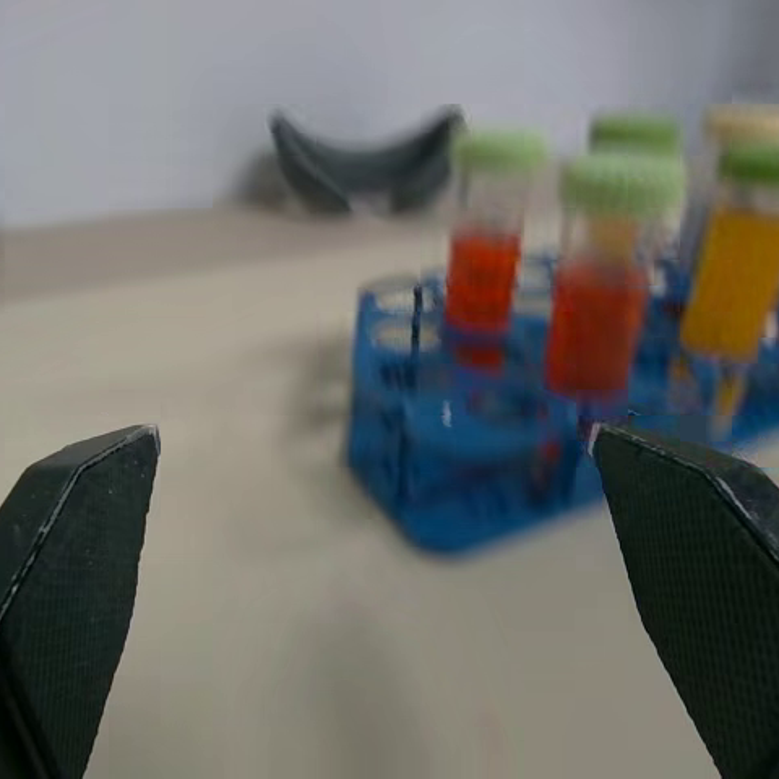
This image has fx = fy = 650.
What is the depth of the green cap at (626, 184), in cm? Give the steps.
True span: about 3.6 cm
Edge pixels: (562, 180), (683, 188)
Apparent span = sqrt((683 - 562)^2 + (188 - 180)^2) = 121 px
Distance = focal length * true span / apparent span = 650 * 3.6 / 121 = 19.3 cm
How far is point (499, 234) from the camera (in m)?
0.25
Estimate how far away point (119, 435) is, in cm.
9.1
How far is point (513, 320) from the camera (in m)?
0.27
